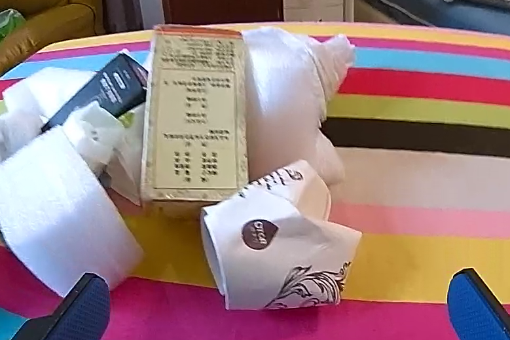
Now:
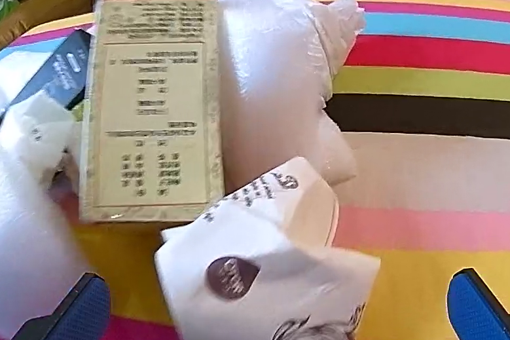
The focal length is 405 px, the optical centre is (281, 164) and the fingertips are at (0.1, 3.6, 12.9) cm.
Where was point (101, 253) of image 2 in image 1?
[143, 232]
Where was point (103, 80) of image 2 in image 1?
[159, 96]
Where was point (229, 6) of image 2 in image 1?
[252, 45]
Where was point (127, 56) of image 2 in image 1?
[177, 78]
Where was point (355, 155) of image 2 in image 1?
[344, 165]
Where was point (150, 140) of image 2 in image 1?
[195, 142]
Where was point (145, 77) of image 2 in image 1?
[191, 96]
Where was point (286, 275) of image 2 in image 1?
[296, 234]
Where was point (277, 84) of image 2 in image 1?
[287, 107]
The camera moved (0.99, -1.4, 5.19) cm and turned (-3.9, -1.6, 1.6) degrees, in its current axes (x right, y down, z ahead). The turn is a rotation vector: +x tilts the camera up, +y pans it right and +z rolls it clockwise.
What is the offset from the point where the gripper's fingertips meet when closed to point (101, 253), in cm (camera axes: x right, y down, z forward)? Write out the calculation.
Same point in image 1: (143, 232)
Lens distortion: too large to triangulate
Depth by eye ≈ 16.9 cm
Right of the camera ≈ -8.3 cm
Down from the camera ≈ 4.0 cm
Offset = (right, down, depth) − fingertips = (-8.3, 4.0, 16.9) − (0.1, 3.6, 12.9) = (-8.4, 0.4, 4.0) cm
Between the fingers? no
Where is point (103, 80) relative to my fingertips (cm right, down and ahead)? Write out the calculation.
Same point in image 1: (159, 96)
Lens distortion: too large to triangulate
Depth by eye ≈ 13.8 cm
Right of the camera ≈ -6.6 cm
Down from the camera ≈ -3.1 cm
Offset = (right, down, depth) − fingertips = (-6.6, -3.1, 13.8) − (0.1, 3.6, 12.9) = (-6.7, -6.7, 0.9) cm
Between the fingers? no
